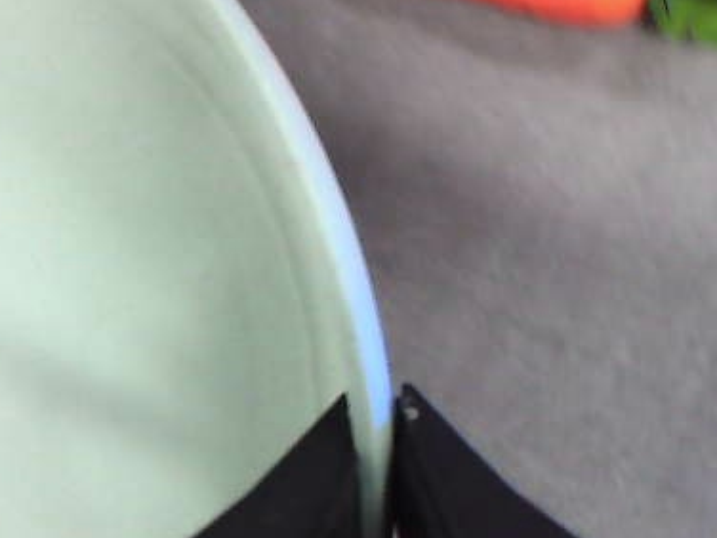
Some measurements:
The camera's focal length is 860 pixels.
### is the surface at x=306, y=151 behind the surface at x=613, y=92 depth-wise
no

### hey which is further back, the surface at x=584, y=60 or the surface at x=184, y=201
the surface at x=584, y=60

### Tell me the distance between the surface at x=676, y=502 and the surface at x=584, y=60.
approx. 6.6 inches

